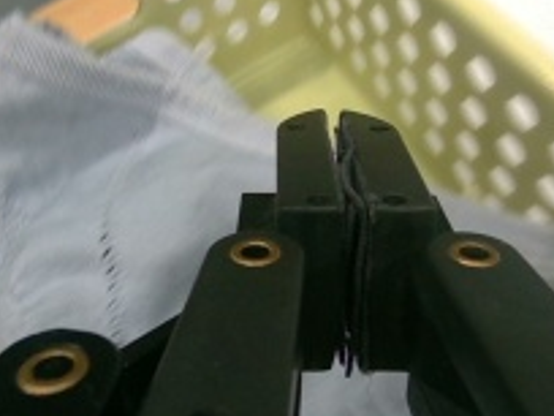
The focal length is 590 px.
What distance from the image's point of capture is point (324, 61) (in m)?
0.242

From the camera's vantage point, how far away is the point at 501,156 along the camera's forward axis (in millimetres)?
159

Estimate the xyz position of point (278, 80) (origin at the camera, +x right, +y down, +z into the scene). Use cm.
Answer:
(0.1, -5.3, 24.5)

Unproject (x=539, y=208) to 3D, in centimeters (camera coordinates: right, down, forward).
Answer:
(6.9, 0.0, 15.3)

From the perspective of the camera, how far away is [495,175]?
167mm

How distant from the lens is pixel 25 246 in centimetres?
21.3

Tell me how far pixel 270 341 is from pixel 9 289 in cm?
17.2

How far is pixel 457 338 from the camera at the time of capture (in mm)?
67

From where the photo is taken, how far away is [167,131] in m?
0.220

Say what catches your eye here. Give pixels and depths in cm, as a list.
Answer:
- basket (473,74): 15.1 cm
- cloth (82,197): 21.8 cm

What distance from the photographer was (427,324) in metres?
0.076

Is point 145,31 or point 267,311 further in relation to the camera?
point 145,31

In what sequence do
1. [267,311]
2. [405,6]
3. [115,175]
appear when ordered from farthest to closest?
[115,175] > [405,6] > [267,311]

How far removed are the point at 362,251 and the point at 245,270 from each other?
21 millimetres

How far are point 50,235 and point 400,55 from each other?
0.137 m

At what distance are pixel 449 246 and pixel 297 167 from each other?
2.8cm

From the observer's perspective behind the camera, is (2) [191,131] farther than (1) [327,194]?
Yes

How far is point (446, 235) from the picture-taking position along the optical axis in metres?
0.080
